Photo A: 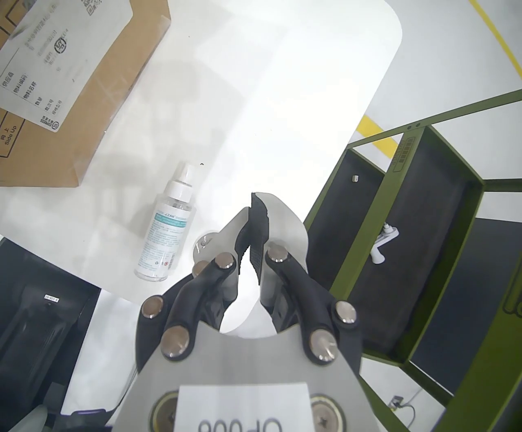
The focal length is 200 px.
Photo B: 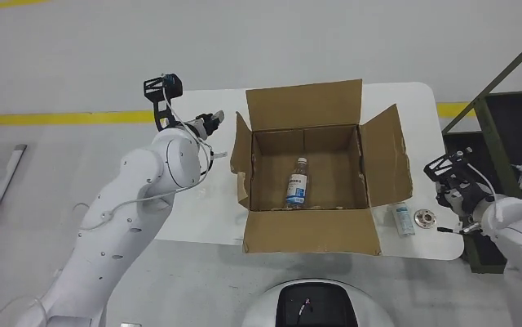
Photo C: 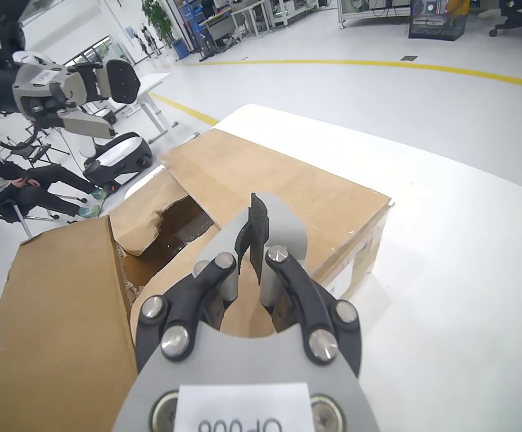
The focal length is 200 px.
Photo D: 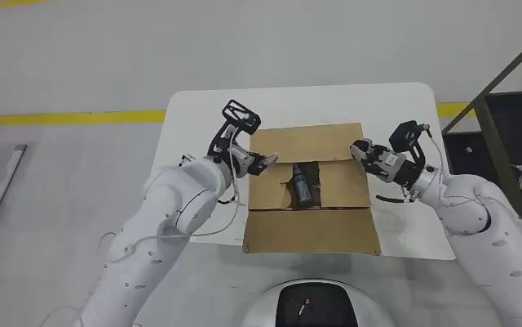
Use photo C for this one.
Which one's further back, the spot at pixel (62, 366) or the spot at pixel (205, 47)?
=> the spot at pixel (205, 47)
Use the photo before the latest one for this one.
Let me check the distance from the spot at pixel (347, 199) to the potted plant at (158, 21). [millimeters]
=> about 7104 millimetres
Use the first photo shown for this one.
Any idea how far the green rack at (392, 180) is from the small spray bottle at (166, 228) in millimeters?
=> about 565 millimetres
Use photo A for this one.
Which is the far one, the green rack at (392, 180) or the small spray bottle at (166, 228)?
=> the green rack
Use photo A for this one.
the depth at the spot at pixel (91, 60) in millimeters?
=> about 157 millimetres
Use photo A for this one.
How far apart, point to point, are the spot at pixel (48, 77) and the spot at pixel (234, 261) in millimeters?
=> about 187 millimetres
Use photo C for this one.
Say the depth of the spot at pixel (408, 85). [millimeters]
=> about 1423 millimetres
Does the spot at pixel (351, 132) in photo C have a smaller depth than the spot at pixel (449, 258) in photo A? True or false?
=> true
